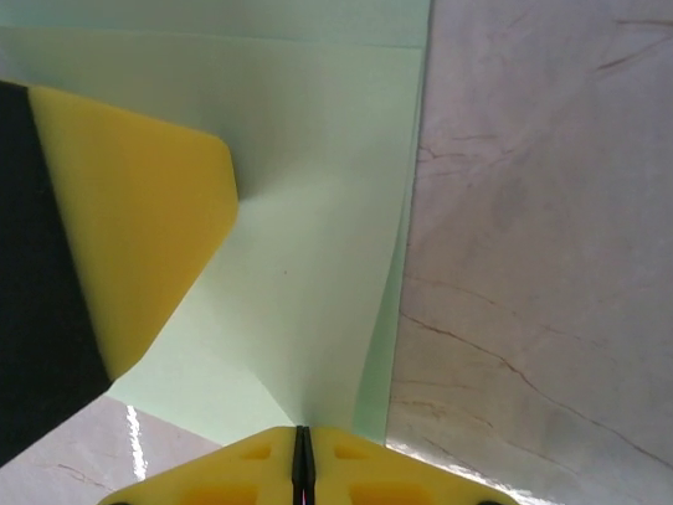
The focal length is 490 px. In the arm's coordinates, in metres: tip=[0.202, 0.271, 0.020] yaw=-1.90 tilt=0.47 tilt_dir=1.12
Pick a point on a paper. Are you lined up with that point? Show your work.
Paper: at (355, 5)
Spot straight below the gripper: (329, 412)
Gap right in the image ≈ 0.004 m
Gap up in the image ≈ 0.075 m
Image right, in the arm's axes = (cos(yaw), sin(yaw)) = (cos(-1.90), sin(-1.90)) = (-0.323, -0.946)
Image up, in the arm's axes = (-sin(yaw), cos(yaw)) = (0.946, -0.323)
Move = gap right × image right + gap up × image up = 0.004 × (-0.323, -0.946) + 0.075 × (0.946, -0.323) = (0.070, -0.028) m
New position = tip + move = (0.202, 0.271) + (0.070, -0.028) = (0.272, 0.243) m
Distance to move = √(0.070² + (-0.028)²) = 0.075 m
Lined up (within 0.02 m)? 0.075 ≥ 0.02, so no
